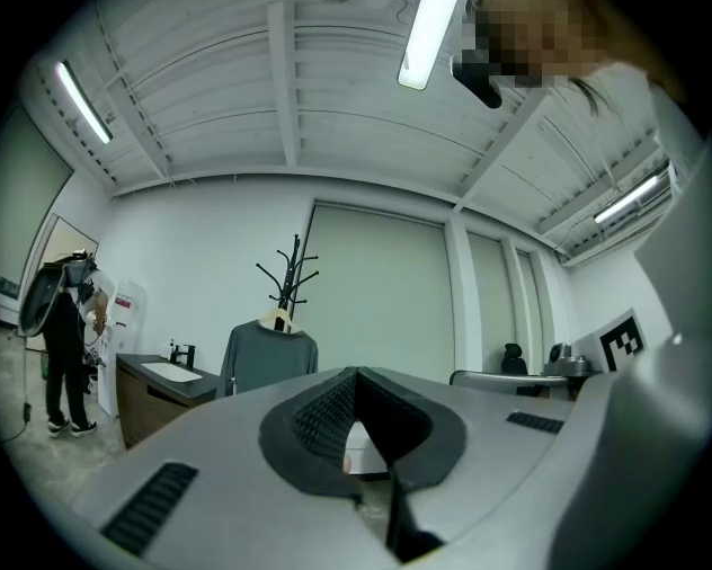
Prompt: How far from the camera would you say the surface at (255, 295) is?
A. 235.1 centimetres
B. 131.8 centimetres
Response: B.

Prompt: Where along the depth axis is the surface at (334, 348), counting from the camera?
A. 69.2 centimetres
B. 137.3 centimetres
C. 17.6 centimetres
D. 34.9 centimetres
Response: B.

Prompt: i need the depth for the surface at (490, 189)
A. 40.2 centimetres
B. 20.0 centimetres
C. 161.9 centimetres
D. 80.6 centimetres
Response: C.

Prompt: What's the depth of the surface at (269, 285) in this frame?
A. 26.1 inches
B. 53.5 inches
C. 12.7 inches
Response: B.

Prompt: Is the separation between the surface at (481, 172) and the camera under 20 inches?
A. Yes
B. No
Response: B.

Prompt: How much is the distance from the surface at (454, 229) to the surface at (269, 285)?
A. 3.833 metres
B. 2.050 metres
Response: B.

